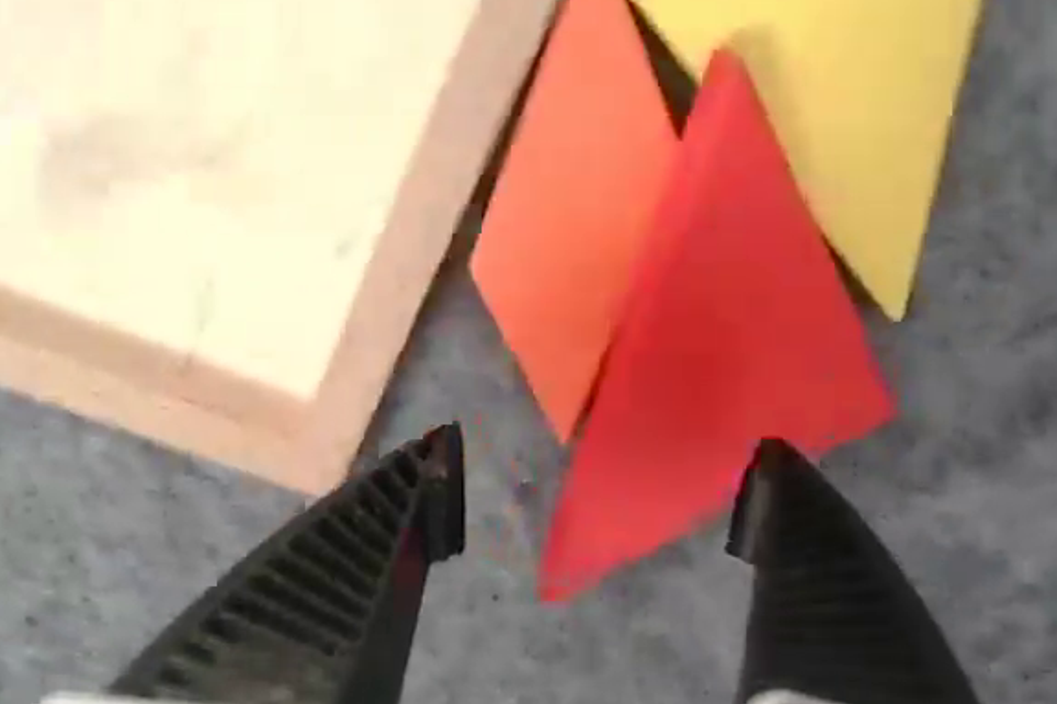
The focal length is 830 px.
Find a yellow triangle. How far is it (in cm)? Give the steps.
Position in the image: (841, 46)
Edge pixels: (651, 26), (954, 101)
Apparent span = √((954 - 651)² + (101 - 26)²) = 312 px
Physical span ≈ 4.4 cm
Depth = focal length × physical span / apparent span = 830 × 4.4 / 312 = 11.7 cm
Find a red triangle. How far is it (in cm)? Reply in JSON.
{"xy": [730, 340], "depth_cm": 12.6}
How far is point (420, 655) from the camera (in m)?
0.160
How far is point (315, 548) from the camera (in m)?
0.099
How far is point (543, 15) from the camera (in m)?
0.114
